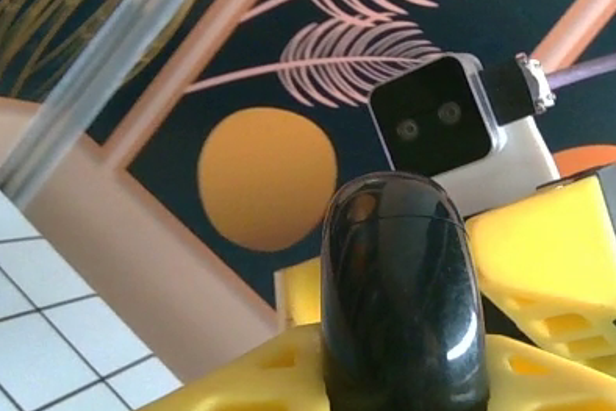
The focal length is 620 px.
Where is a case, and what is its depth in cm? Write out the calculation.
Position in the image: (404, 282)
Edges: (322, 348), (483, 340)
Span in pixels = sqrt((483 - 322)^2 + (348 - 340)^2) = 161 px
True span ≈ 1.9 cm
Depth = focal length * true span / span in pixels = 620 * 1.9 / 161 = 7.3 cm
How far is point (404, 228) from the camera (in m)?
0.076
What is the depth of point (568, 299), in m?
0.133
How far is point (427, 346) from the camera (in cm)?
6.9
